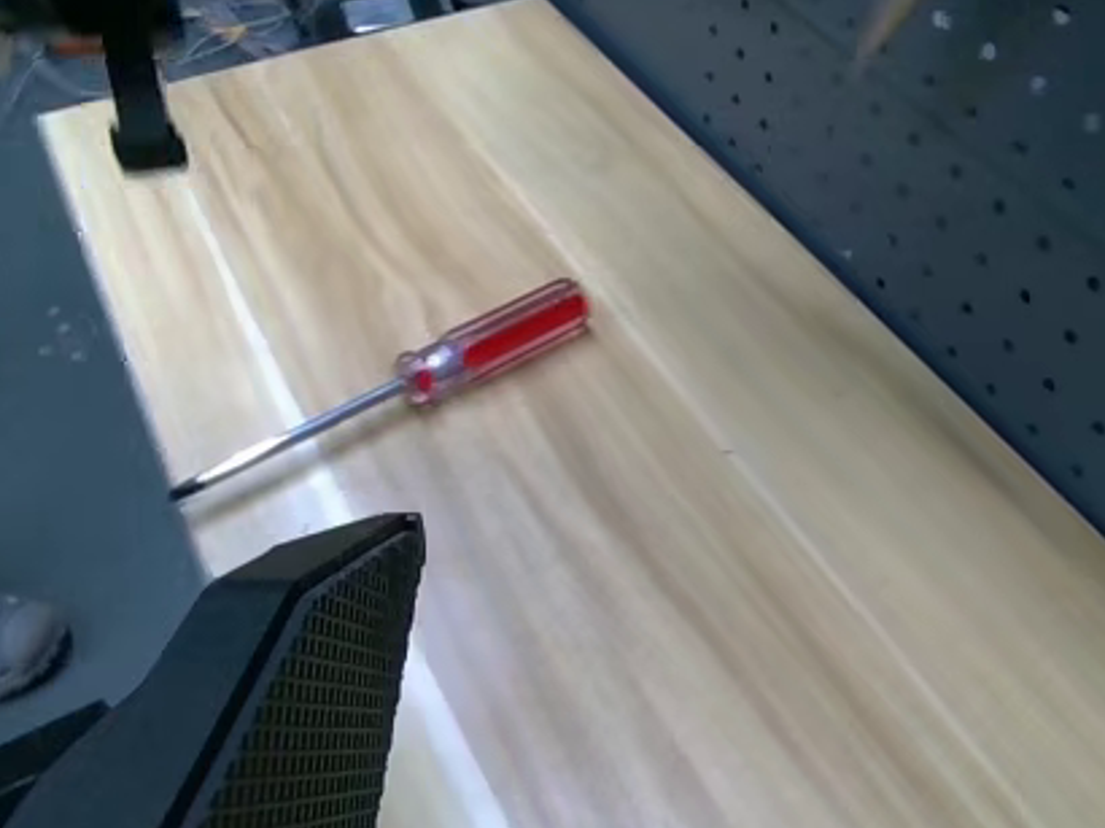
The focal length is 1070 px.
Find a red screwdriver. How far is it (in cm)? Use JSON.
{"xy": [551, 314], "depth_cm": 44.0}
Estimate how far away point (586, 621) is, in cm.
36.2
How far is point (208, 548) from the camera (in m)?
0.38
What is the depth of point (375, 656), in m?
0.09
